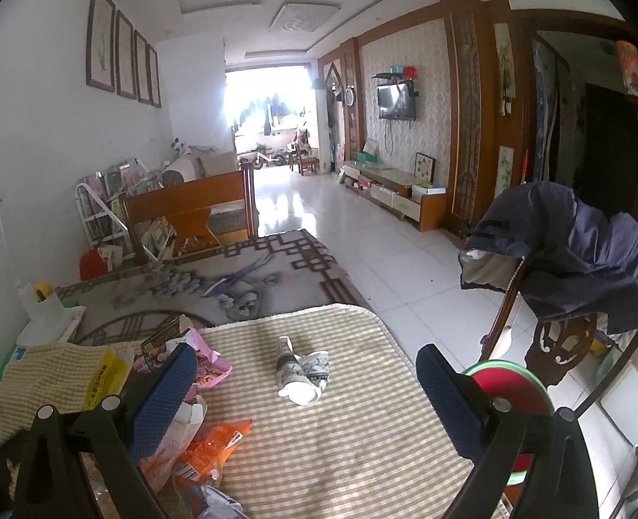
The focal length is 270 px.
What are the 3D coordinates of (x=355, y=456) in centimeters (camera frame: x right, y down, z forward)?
(4.3, 21.6, 24.2)

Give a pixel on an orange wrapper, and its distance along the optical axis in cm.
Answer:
[212,450], 20.4 cm

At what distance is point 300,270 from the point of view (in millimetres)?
591

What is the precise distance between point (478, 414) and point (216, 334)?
0.432 metres

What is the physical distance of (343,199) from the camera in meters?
3.454

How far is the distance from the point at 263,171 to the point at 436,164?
3686mm

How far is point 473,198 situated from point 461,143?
510mm

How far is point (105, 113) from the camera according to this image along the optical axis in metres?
1.052

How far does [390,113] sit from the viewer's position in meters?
2.943

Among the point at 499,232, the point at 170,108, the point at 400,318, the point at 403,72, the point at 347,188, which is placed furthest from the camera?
the point at 347,188

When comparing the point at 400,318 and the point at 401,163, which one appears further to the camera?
the point at 401,163

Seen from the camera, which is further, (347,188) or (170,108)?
(347,188)

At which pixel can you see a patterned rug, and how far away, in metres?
[200,278], 0.586 metres

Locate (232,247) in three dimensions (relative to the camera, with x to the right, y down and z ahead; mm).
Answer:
(-236, -35, 716)

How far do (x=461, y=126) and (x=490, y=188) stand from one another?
2.020 ft

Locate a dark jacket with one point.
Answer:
(579, 248)

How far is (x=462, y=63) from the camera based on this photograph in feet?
5.433

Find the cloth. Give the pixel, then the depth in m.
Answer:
(349, 450), 0.249 m

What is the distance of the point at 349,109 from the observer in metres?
3.806

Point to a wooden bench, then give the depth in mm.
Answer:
[191, 212], 716 mm

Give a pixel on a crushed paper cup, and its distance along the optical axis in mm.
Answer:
(298, 372), 296 mm

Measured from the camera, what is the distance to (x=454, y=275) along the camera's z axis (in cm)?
184.9

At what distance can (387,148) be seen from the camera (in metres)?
3.283
